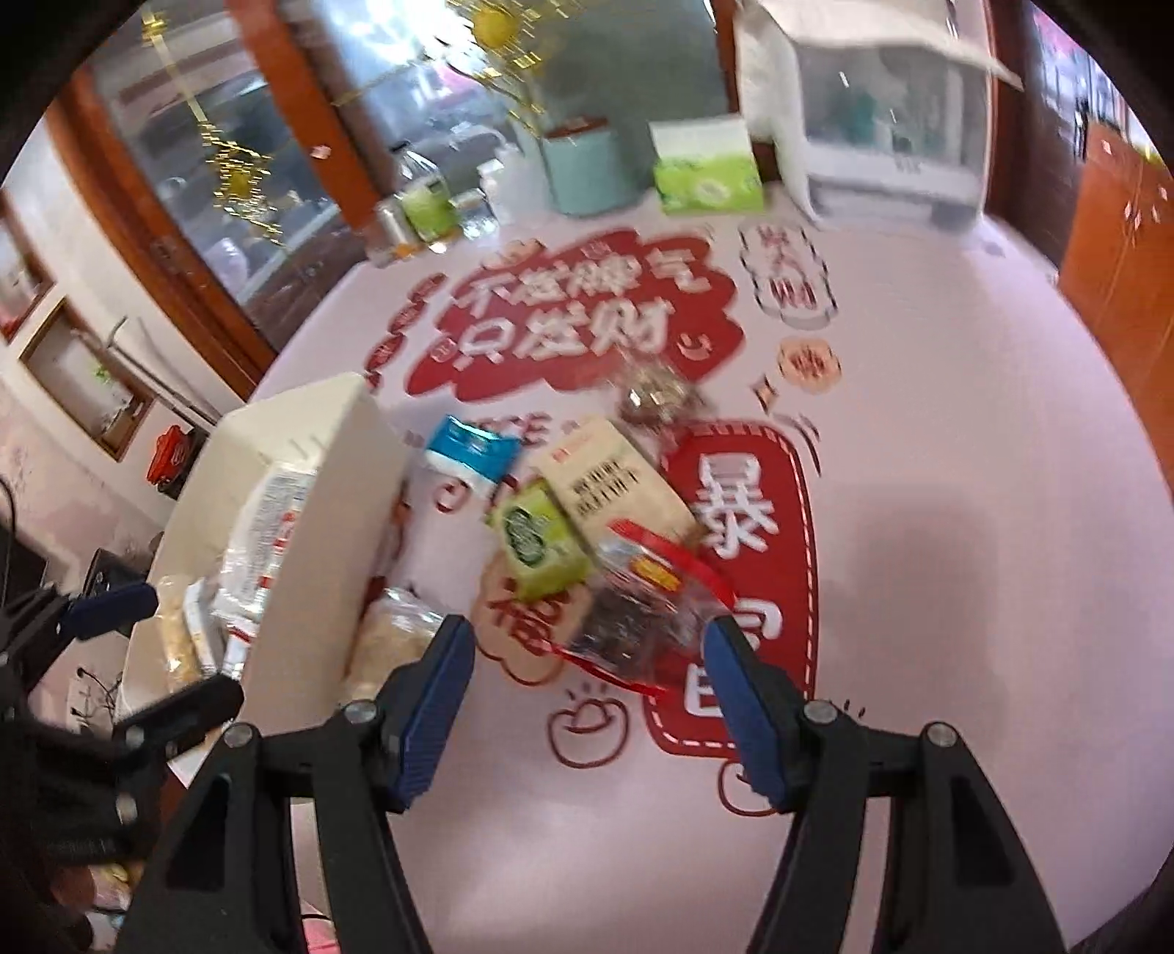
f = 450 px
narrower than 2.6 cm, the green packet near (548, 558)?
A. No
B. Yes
A.
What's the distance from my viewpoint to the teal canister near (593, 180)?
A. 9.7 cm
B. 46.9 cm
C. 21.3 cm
B.
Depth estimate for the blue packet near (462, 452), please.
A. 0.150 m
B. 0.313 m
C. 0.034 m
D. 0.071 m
B.
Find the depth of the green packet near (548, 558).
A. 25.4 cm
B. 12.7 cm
A.
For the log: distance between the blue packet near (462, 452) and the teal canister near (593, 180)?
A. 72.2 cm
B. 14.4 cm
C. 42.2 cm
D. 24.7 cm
C.
